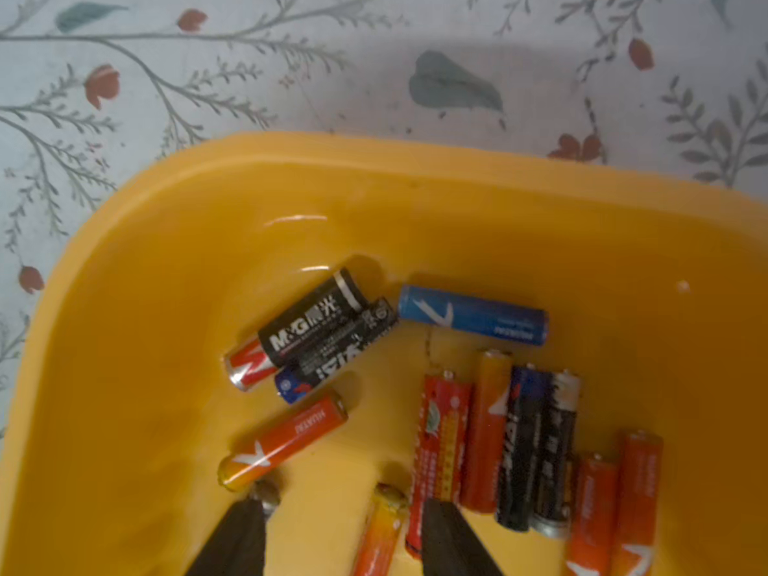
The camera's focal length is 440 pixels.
<question>What's the left-right and up-down distance between where the gripper is pointing and the red battery located at x=447, y=396 (inches)? Digits only. Positive means right and down.</question>
<answer>[1.2, -0.1]</answer>
<question>What is the depth value of the orange battery located at x=642, y=444 (inches)? Digits only.</question>
<answer>4.8</answer>
<question>If we only count the gripper's forward direction, how far is the red battery located at x=447, y=396 from the fingertips (inches)? Digits only.</question>
<answer>1.5</answer>
<question>Quick one: lateral offset from the jaws to the orange battery located at x=642, y=444 (inches)? Digits only. Count right as positive.</question>
<answer>3.3</answer>
